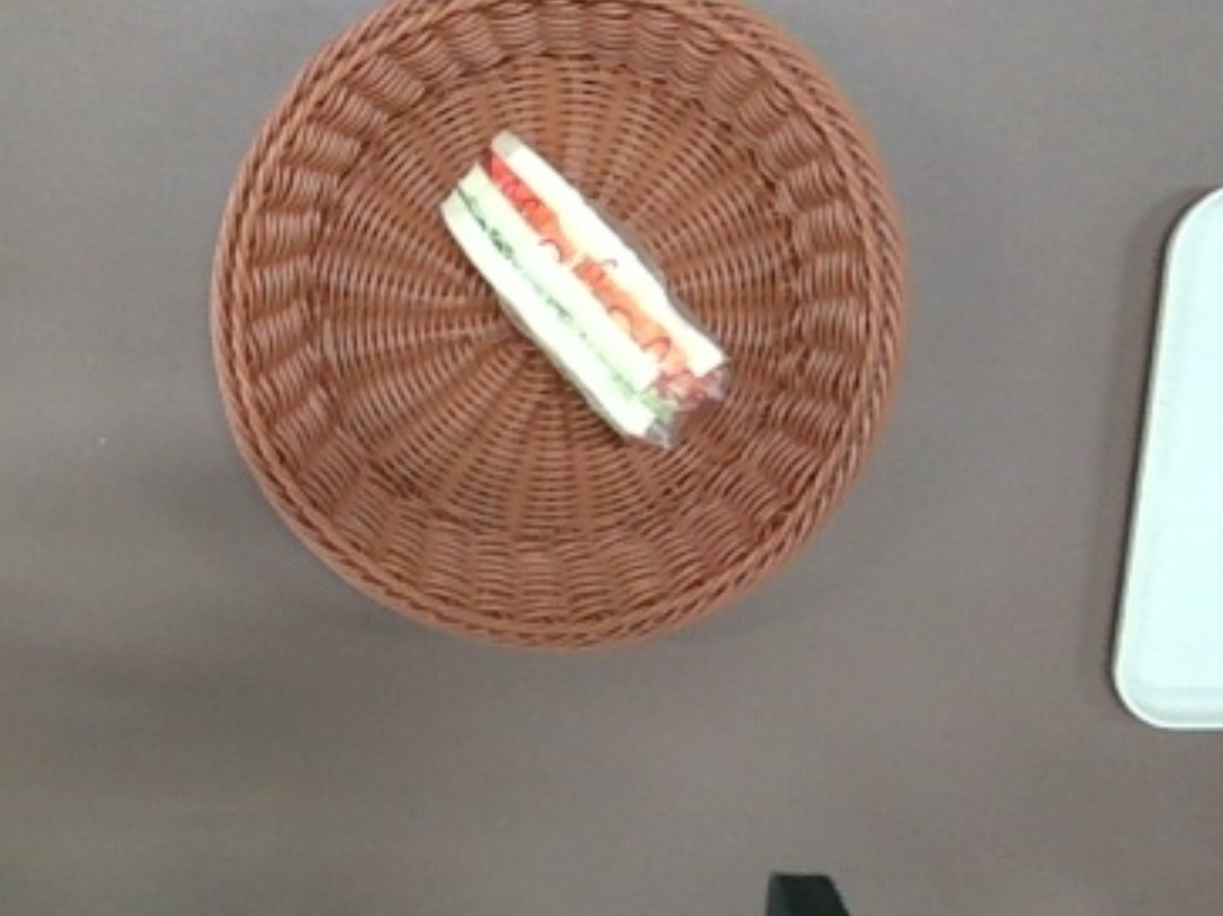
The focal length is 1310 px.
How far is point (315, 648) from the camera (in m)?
0.65
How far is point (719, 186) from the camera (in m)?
0.58
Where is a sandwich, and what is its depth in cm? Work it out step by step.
Pixel: (581, 291)
Opposite edges: (529, 337), (629, 247)
Apparent size = sqrt((629 - 529)**2 + (337 - 247)**2) = 135 px
Actual size ~ 5.3 cm
Distance = focal length * actual size / apparent size = 1310 * 5.3 / 135 = 51.4 cm
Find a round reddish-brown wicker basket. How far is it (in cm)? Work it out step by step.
Pixel: (379, 426)
Opposite edges: (213, 303), (904, 303)
Apparent size = 904 - 213 = 691 px
Actual size ~ 29.3 cm
Distance = focal length * actual size / apparent size = 1310 * 29.3 / 691 = 55.5 cm
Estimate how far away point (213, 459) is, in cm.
62.6
